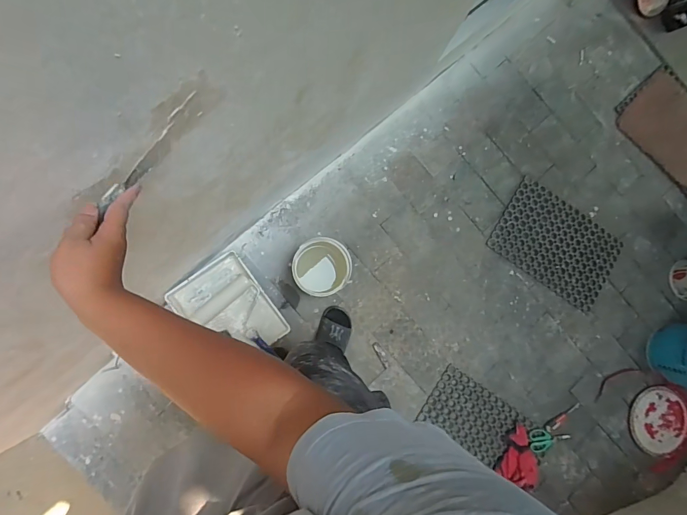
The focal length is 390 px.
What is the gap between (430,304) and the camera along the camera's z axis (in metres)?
1.52

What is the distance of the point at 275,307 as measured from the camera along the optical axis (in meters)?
1.38

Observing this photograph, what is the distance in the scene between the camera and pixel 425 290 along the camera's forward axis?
1.52m

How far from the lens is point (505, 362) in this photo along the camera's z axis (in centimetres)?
155.8

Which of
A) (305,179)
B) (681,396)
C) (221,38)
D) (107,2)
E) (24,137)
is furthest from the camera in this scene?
(681,396)

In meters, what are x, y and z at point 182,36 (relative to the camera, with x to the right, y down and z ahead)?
(-0.163, -0.223, 0.389)

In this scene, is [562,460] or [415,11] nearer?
[415,11]

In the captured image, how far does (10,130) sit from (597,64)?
2.08 m

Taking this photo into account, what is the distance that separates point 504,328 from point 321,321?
75.8cm

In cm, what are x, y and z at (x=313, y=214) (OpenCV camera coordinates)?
(-11.4, -16.3, 146.4)

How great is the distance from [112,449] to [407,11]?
204.3cm

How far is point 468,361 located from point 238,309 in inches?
36.10

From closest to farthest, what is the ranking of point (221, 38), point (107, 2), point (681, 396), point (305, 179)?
point (107, 2)
point (221, 38)
point (305, 179)
point (681, 396)

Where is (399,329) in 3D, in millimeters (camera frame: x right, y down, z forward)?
(214, 277, 1486)

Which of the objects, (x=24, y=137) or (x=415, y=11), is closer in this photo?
(x=24, y=137)

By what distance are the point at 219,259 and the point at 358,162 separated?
2.110 ft

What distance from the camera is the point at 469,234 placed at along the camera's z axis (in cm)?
156.2

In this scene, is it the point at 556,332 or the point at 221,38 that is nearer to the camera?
the point at 221,38

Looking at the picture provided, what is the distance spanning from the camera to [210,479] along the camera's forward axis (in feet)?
1.43

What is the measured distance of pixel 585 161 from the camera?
1.67 m

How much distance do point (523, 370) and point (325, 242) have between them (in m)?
0.98

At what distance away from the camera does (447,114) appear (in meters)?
1.58

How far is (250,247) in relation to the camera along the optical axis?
1.42 metres
